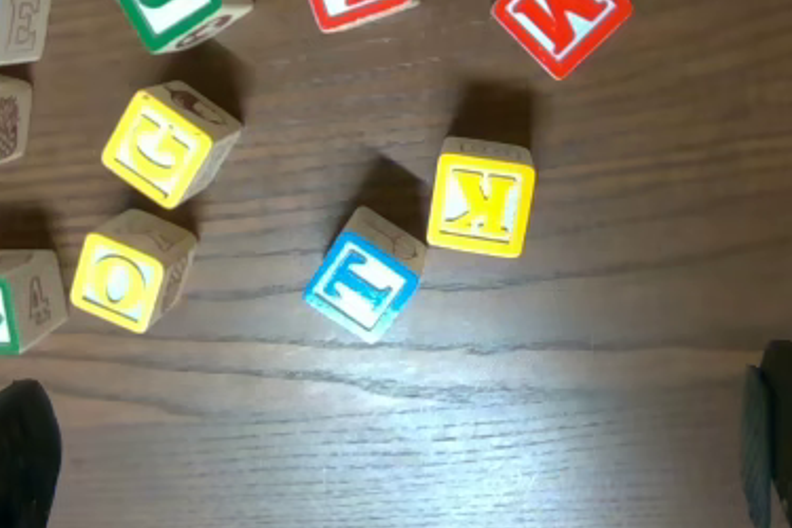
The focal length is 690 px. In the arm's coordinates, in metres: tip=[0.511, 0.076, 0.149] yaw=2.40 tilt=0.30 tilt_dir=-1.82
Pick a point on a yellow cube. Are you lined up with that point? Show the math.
Yellow cube: pixel (486, 174)
Spot straight below the gripper: (442, 215)
Gap right in the image ≈ 0.013 m
Gap up in the image ≈ 0.014 m
Image right, in the arm's axes = (cos(yaw), sin(yaw)) = (cos(2.40), sin(2.40)) = (-0.737, 0.675)
Image up, in the arm's axes = (-sin(yaw), cos(yaw)) = (-0.675, -0.737)
Move = gap right * image right + gap up * image up = 0.013 * (-0.737, 0.675) + 0.014 * (-0.675, -0.737) = (-0.019, -0.002) m
New position = tip + move = (0.511, 0.076) + (-0.019, -0.002) = (0.492, 0.074) m
Length of the move = sqrt((-0.019)^2 + (-0.002)^2) = 0.019 m
Lined up (within 0.02 m)? 0.019 < 0.02, so yes
